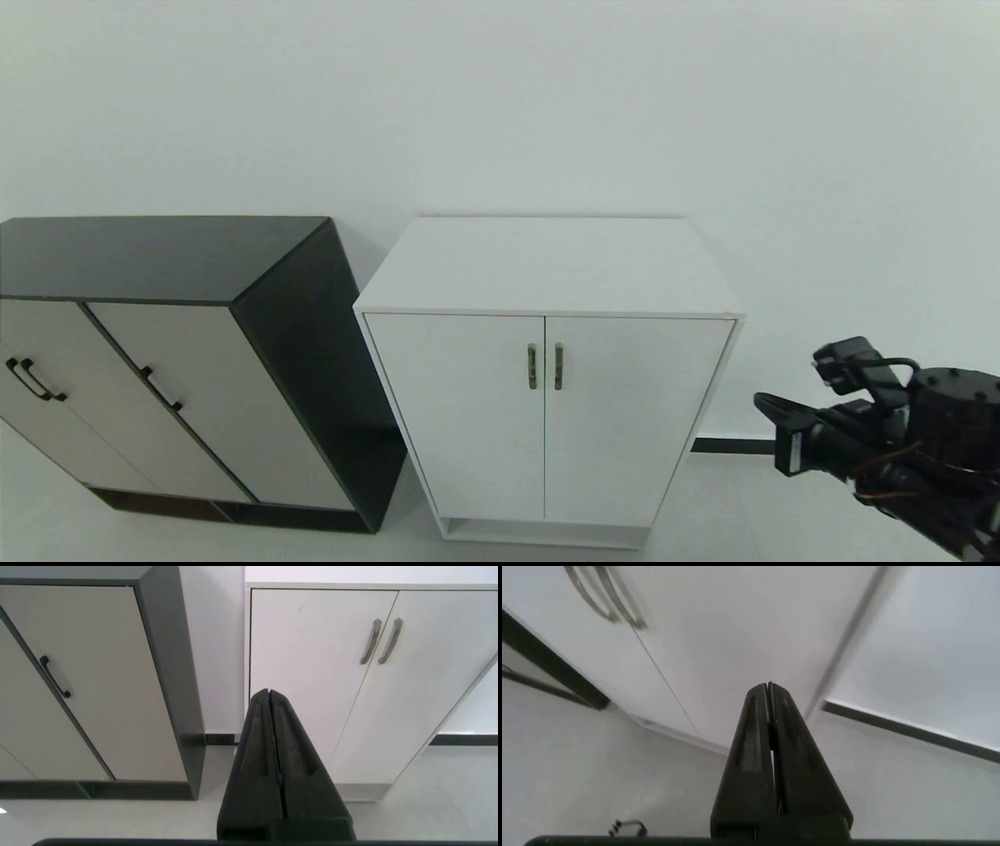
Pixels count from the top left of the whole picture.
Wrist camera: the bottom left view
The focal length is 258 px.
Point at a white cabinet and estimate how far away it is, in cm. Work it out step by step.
Pixel: (312, 682)
Edges: (246, 682), (477, 682)
Size in pixels = 477 - 246 = 231 px
True size ~ 49.3 cm
Distance from the camera = focal length * true size / size in pixels = 258 * 49.3 / 231 = 55.1 cm
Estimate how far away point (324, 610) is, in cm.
43.8
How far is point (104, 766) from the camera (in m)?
0.795
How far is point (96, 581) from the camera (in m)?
0.412
